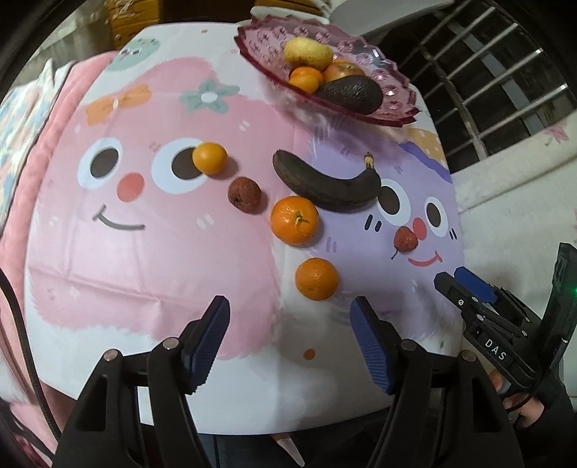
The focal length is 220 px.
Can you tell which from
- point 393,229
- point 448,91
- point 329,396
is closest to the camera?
point 329,396

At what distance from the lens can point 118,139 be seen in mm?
184

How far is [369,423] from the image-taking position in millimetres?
203

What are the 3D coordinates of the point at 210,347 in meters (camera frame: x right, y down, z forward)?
(-0.033, 0.044, 0.083)

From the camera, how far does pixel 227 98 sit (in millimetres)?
232

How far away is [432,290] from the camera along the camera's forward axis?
0.27 metres

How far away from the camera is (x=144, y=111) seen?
0.20 metres

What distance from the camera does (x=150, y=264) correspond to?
17.9cm

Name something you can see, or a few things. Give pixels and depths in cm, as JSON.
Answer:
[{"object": "table", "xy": [144, 274], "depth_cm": 17.6}]

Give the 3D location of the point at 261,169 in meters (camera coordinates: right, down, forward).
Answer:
(-0.028, -0.080, 0.226)

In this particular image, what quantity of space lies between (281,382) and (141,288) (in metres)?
0.17

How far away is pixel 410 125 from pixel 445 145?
0.802ft

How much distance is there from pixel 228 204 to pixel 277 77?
0.14 metres

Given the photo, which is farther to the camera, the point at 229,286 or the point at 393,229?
the point at 393,229

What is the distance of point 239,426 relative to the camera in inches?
6.71

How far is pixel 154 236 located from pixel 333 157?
0.22 metres

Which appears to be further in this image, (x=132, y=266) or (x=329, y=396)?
(x=329, y=396)

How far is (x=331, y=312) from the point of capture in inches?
8.65
